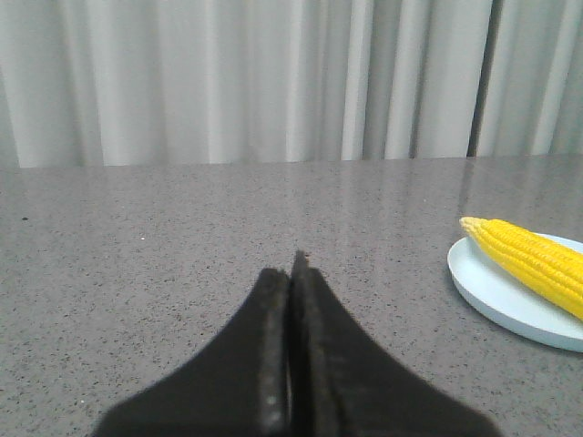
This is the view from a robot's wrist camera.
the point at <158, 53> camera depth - 72 centimetres
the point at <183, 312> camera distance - 39 centimetres
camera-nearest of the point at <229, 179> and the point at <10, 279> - the point at <10, 279>
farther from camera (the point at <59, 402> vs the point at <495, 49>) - the point at <495, 49>
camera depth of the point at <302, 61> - 73 centimetres
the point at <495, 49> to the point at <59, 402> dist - 81 centimetres
